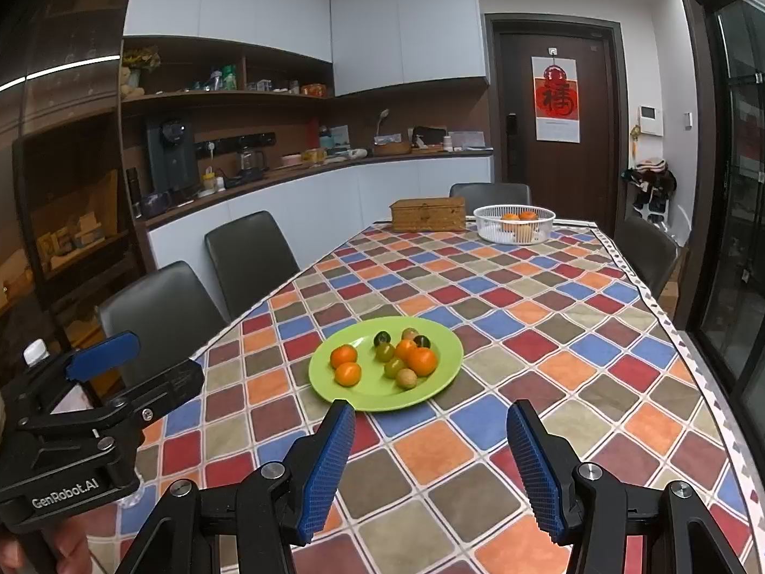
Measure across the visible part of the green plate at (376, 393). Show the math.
Real size ≈ 21.8 cm
Opposite edges: (309, 372), (463, 355)
Size in pixels = sqrt((463 - 309)^2 + (372 - 355)^2) = 155 px
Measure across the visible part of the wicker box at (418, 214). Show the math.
Real size ≈ 25.0 cm
Opposite edges: (392, 215), (464, 213)
Size in pixels = sqrt((464 - 392)^2 + (215 - 213)^2) = 72 px
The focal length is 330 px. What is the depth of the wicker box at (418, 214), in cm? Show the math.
Distance = focal length * real size / size in pixels = 330 * 25.0 / 72 = 114.6 cm
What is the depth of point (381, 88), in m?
1.810
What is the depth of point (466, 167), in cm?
195.2
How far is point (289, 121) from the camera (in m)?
1.876
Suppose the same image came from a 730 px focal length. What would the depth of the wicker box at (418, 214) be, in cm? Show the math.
Distance = focal length * real size / size in pixels = 730 * 25.0 / 72 = 253.5 cm
